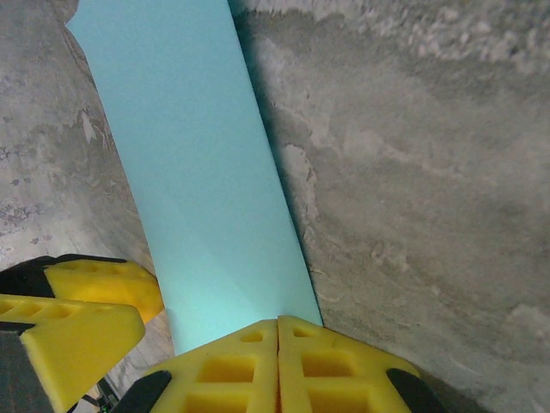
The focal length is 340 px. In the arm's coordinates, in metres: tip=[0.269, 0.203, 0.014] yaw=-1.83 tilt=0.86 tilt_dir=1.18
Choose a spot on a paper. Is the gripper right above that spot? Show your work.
Paper: pixel (190, 172)
Spot straight below the gripper: (285, 330)
Offset right in the picture ≈ -0.041 m
Offset up in the picture ≈ 0.040 m
Picture right, in the arm's axes = (cos(yaw), sin(yaw)) = (cos(-1.83), sin(-1.83)) = (-0.256, -0.967)
Picture up, in the arm's axes = (-sin(yaw), cos(yaw)) = (0.967, -0.256)
Move = offset right * picture right + offset up * picture up = -0.041 * (-0.256, -0.967) + 0.040 * (0.967, -0.256) = (0.049, 0.029) m
Goal = tip + move = (0.269, 0.203) + (0.049, 0.029) = (0.318, 0.232) m
Length of the move = sqrt(0.049^2 + 0.029^2) = 0.057 m
Lined up (within 0.02 m)? 0.057 >= 0.02, so no
